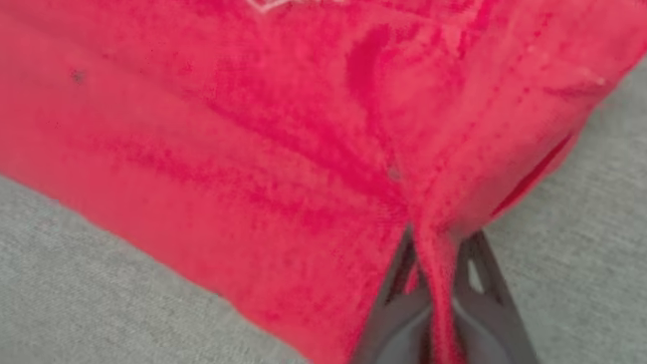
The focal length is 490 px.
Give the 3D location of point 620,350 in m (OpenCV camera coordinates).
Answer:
(0.083, 0.048, 0.121)

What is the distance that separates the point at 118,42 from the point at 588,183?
0.485 ft

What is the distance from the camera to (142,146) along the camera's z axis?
0.166 m

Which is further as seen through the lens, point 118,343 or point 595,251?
point 118,343

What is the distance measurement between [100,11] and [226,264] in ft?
0.288

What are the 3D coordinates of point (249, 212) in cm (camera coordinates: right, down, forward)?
(-2.2, 0.9, 15.5)

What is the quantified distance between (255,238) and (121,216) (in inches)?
1.78

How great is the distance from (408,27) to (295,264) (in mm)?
76

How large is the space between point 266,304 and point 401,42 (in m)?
0.087

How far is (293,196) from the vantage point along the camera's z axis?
15.0 cm

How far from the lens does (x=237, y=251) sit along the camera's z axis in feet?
0.512

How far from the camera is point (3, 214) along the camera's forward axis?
186 millimetres

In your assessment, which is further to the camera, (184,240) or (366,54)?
(184,240)

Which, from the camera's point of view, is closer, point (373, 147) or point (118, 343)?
point (373, 147)

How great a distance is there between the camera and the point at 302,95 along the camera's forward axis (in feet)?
0.476

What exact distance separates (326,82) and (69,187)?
3.64 inches

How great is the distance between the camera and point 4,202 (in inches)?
7.30

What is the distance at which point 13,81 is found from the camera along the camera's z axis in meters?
0.180

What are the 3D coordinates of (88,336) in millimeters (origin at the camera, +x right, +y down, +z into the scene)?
(-77, 52, 180)

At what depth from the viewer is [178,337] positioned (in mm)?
167

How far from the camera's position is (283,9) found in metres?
0.150
